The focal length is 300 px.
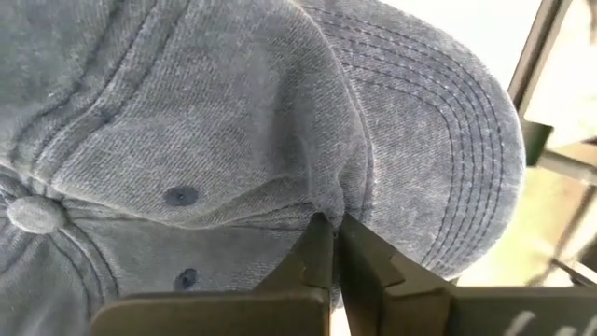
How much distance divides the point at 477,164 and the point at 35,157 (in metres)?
0.146

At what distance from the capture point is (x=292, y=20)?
85 millimetres

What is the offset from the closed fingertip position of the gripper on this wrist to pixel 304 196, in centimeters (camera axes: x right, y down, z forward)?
(-0.9, -1.0, 0.2)

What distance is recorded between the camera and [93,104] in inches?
3.29

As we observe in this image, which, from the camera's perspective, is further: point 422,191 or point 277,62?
point 422,191

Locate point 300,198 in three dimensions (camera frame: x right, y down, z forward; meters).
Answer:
(0.000, 0.010, 0.112)

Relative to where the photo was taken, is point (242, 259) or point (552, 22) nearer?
point (242, 259)

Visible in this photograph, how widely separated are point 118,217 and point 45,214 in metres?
0.020

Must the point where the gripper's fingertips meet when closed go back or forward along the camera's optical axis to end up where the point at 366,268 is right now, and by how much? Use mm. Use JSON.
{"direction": "back", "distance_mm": 43}

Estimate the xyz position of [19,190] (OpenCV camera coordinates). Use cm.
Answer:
(-8.9, 0.6, 9.4)

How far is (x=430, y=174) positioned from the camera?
0.381ft

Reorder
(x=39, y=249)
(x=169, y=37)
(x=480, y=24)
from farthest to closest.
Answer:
1. (x=480, y=24)
2. (x=39, y=249)
3. (x=169, y=37)

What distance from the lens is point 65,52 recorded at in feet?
0.262

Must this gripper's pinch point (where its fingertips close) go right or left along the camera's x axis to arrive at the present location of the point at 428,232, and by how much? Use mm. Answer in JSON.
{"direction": "right", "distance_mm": 41}

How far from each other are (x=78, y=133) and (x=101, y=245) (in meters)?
0.043

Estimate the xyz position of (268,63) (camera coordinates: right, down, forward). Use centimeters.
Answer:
(-1.0, -3.2, 9.1)

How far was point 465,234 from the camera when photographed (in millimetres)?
122

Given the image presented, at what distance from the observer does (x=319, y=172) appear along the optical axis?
101 millimetres

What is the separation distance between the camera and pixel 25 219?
9.5 cm

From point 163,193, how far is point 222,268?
40 mm

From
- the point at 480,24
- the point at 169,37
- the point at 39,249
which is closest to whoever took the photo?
the point at 169,37

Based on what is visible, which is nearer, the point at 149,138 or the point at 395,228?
the point at 149,138

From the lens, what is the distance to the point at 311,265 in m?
0.067

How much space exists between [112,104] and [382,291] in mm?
84

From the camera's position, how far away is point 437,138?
0.115 meters

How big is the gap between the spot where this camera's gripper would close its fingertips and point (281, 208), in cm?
1.9

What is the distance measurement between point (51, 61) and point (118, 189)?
3.8cm
